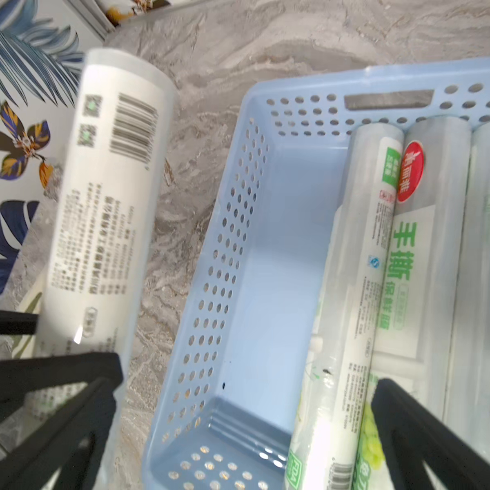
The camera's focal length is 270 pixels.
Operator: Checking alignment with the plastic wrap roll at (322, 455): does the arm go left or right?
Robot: right
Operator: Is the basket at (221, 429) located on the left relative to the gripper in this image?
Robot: yes
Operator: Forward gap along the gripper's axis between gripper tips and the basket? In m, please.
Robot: 0.103
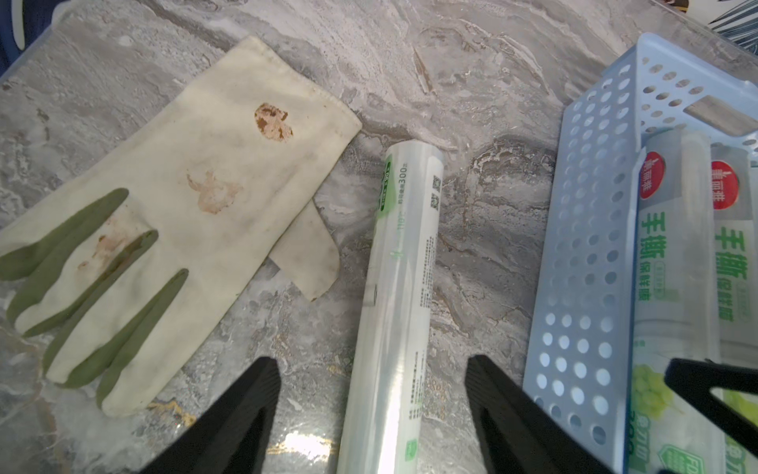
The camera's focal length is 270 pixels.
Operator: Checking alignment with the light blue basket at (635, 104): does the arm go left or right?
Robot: right
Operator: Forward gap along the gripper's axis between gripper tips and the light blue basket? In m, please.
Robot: 0.156
